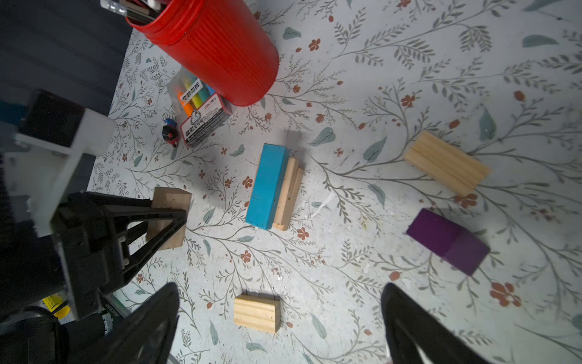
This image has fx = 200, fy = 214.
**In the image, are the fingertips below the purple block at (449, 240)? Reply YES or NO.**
YES.

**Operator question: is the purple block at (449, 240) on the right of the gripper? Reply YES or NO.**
YES

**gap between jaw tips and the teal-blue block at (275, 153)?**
It's 15.7 cm.

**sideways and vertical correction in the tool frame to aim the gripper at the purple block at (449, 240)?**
Go 14.1 cm to the right and 3.2 cm down.

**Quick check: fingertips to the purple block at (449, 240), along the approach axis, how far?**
Estimated 6.5 cm.

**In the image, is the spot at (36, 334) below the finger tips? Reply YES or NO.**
YES.

